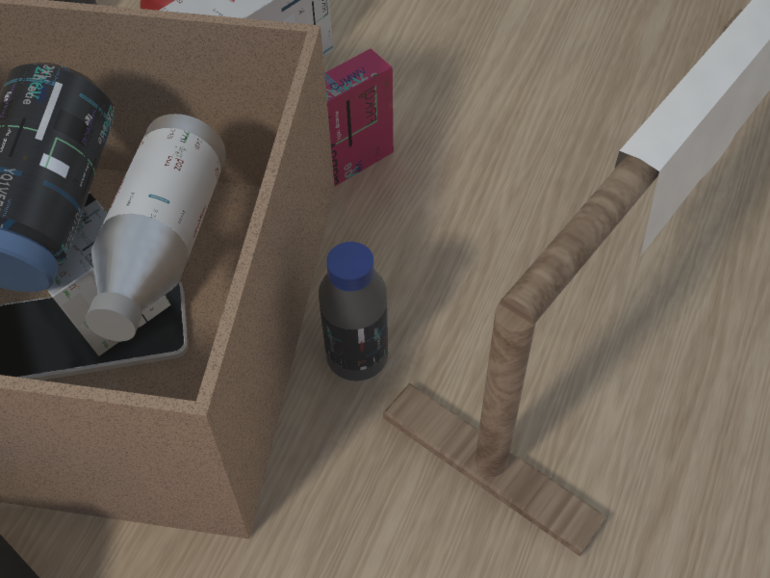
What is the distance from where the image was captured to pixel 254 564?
62.7 cm

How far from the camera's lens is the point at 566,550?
0.629 m

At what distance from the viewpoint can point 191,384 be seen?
70.0 centimetres

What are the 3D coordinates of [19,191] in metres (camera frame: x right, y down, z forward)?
(-0.222, -0.059, 0.598)

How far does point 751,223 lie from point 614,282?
12.9cm

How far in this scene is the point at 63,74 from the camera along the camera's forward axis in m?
0.634

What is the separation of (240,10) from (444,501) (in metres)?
0.425

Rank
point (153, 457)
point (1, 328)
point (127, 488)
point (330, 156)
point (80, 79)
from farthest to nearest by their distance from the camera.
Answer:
point (330, 156) > point (1, 328) > point (80, 79) > point (127, 488) > point (153, 457)

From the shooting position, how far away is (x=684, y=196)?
62.9 cm

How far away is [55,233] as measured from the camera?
60.9 centimetres

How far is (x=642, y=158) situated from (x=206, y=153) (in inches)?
11.19

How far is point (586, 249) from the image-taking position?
1.716ft

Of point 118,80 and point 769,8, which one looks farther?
point 118,80

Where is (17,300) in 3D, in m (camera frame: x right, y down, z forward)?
(-0.278, 0.008, 0.744)

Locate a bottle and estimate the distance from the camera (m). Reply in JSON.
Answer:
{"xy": [153, 222], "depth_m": 0.601}

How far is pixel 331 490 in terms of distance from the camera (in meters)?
0.655

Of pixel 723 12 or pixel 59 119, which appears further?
pixel 723 12

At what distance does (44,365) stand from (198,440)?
230 millimetres
